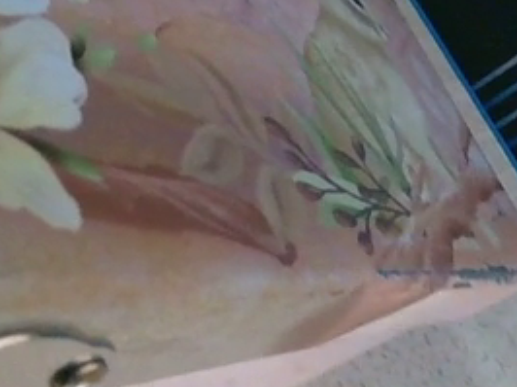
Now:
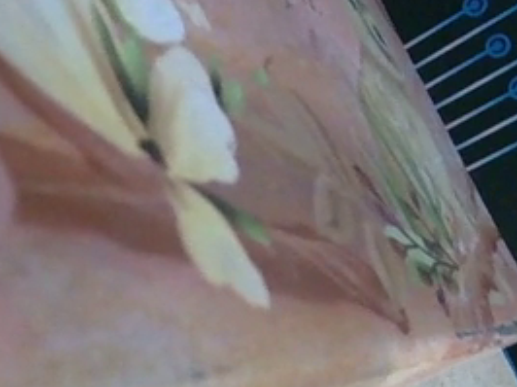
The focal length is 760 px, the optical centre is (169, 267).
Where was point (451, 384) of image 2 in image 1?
out of view
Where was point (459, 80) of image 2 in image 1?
out of view
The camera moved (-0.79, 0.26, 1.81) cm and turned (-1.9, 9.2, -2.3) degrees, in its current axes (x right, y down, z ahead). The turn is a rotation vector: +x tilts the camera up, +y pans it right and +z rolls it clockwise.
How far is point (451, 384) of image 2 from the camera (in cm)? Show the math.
In image 1: out of view, so can't triangulate
Depth by eye ≈ 39.3 cm
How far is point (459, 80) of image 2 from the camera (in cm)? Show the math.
In image 1: out of view, so can't triangulate
Depth by eye ≈ 59.4 cm
